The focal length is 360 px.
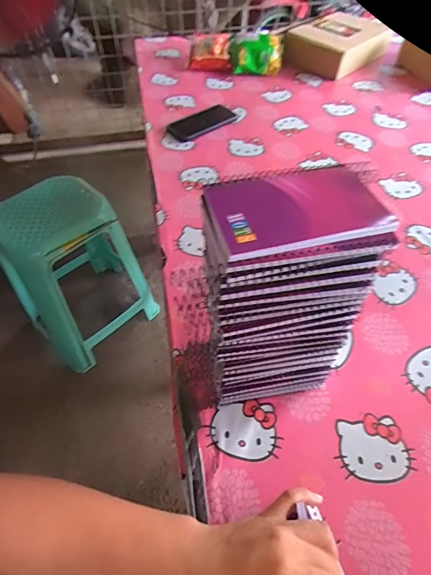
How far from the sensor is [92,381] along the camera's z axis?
4.485ft

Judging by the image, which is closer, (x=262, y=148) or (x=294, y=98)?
(x=262, y=148)

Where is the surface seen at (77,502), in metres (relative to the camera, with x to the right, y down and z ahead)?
(-0.110, 0.171, 0.284)

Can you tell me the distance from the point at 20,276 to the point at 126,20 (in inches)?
36.11

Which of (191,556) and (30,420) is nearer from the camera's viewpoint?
(191,556)

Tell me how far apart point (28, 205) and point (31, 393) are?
66.6 cm

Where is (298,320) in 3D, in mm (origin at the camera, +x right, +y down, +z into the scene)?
(75, 30, 320)

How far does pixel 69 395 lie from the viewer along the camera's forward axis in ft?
4.273

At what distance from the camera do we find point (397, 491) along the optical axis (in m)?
0.396

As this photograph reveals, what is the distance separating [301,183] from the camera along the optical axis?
0.295 metres

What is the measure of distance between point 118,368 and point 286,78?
1176mm

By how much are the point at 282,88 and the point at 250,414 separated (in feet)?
2.933

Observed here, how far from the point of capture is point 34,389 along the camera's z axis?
4.183 ft

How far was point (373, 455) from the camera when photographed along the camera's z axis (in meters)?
0.416

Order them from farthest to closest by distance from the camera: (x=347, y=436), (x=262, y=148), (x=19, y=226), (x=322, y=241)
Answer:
1. (x=19, y=226)
2. (x=262, y=148)
3. (x=347, y=436)
4. (x=322, y=241)

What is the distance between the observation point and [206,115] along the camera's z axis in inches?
34.04

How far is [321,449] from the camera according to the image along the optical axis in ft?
1.375

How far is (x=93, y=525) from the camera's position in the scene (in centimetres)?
27.4

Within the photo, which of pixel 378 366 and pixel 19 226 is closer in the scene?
pixel 378 366

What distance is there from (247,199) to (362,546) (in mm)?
367

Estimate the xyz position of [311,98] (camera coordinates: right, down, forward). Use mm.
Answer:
(251, -495, 936)

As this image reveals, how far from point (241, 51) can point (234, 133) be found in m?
0.352

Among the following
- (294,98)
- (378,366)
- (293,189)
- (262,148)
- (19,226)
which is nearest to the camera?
(293,189)
